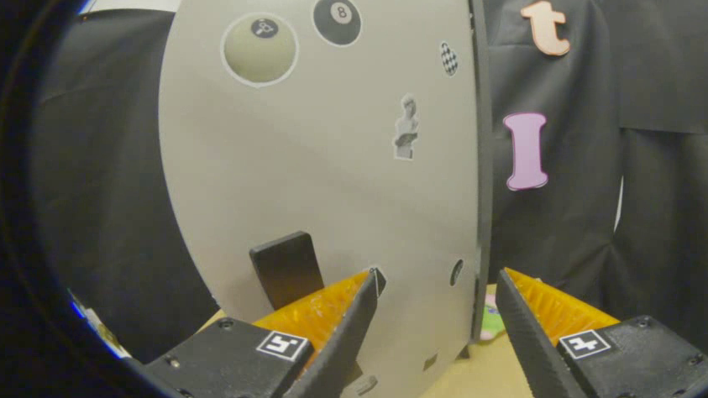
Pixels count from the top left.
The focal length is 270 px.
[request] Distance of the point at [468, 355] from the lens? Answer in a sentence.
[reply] The camera's distance to the point at [468, 355] comes out to 584 millimeters.
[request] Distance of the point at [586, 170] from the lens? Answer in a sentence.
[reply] The point at [586, 170] lies at roughly 835 millimeters from the camera.
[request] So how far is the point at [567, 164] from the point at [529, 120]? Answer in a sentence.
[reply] The straight-line distance between the point at [567, 164] and the point at [529, 120] is 280 millimeters.
